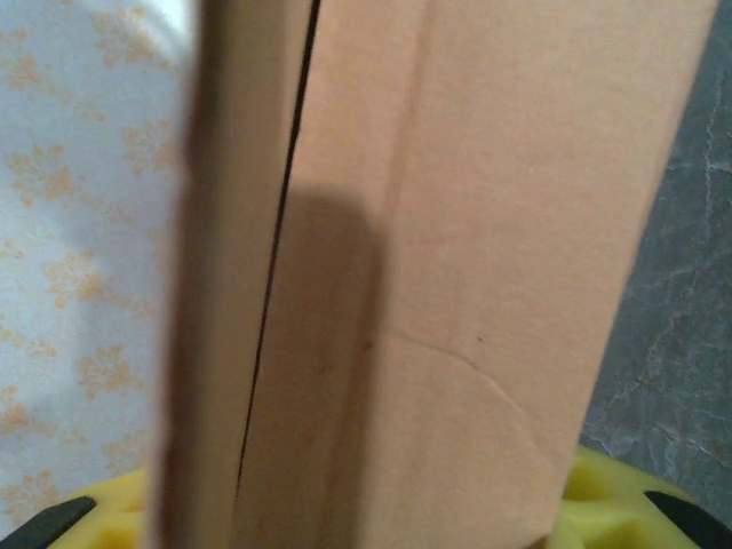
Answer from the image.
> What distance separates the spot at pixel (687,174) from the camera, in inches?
Approximately 8.4 in.
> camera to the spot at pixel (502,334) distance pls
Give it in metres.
That's 0.047 m.
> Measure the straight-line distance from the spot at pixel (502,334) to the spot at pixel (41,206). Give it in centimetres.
They're about 46.5 cm apart.
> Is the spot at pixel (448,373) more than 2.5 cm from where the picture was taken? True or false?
True
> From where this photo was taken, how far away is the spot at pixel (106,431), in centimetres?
45.1 cm, roughly.
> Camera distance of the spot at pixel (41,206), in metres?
Estimated at 0.397 m.
